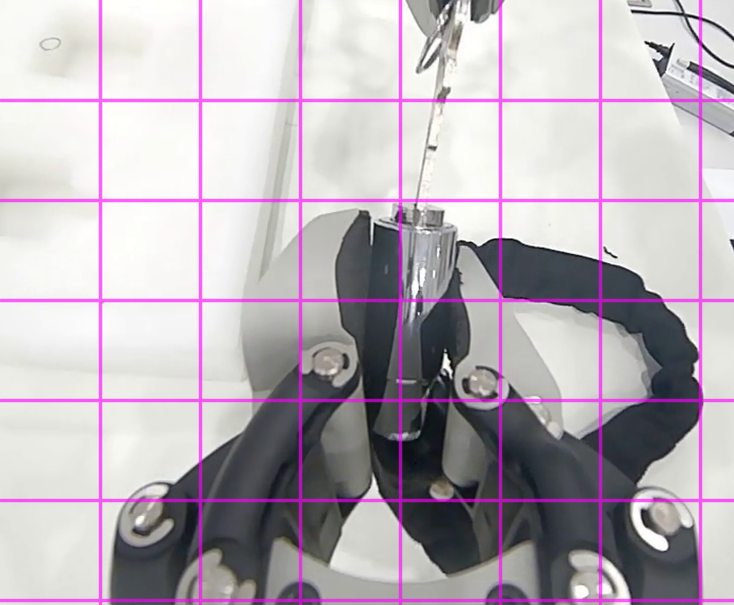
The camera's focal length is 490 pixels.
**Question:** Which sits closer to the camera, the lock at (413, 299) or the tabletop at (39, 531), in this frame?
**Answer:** lock

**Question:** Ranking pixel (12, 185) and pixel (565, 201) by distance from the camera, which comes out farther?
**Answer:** pixel (565, 201)

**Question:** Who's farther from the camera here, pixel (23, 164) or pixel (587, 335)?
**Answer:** pixel (587, 335)

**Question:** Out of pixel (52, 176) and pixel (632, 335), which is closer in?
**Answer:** pixel (52, 176)

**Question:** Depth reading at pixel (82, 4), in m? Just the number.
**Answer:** 0.257

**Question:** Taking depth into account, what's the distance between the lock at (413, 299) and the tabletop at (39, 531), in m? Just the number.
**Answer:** 0.192

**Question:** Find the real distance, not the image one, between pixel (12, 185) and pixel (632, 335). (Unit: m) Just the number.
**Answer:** 0.325

